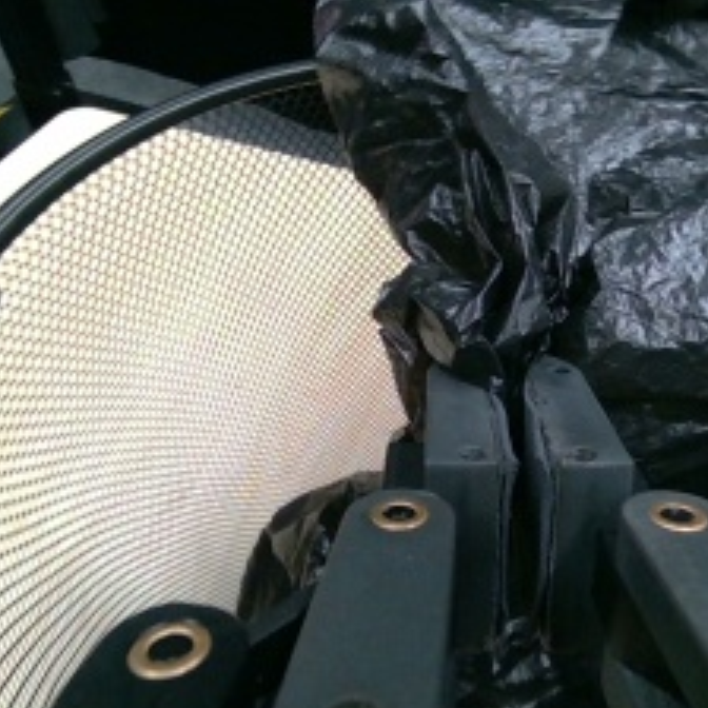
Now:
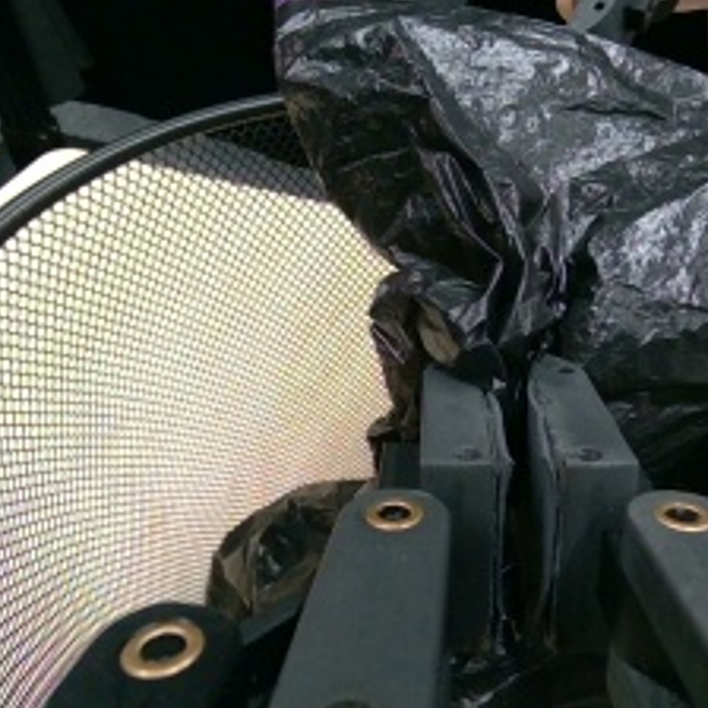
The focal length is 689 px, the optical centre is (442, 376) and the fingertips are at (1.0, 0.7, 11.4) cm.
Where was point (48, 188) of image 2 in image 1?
[82, 159]
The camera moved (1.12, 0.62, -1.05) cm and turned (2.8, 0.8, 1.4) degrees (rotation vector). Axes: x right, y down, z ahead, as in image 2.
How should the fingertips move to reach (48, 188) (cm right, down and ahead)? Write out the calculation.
Match in image 1: (82, 159)
Lens distortion: small
With the camera's turn undone = (82, 159) rotated by (-2.8, -0.8, -1.4) degrees = (70, 203)
Parallax in x = 70 - 48 = 22 px
Pixels from centre = 70 - 442 = -372 px
Depth = (focal length * move right - pixels from centre * move ahead) / parallax = (689 * 1.12 - (-372) * (-1.05)) / 22 = (771.68 - 390.6) / 22 = 381.08 / 22 = 17.3 cm
Right of the camera = (x - centre x) * depth / focal length = (48 - 442) * 17.3 / 689 = -9.9 cm
Down from the camera = (y - centre y) * depth / focal length = (188 - 376) * 17.3 / 689 = -4.7 cm
Offset = (right, down, depth) - fingertips = (-9.9, -4.7, 17.3) - (1.0, 0.7, 11.4) = (-10.9, -5.4, 5.9) cm
If I closed now, would that point be between the fingertips? no
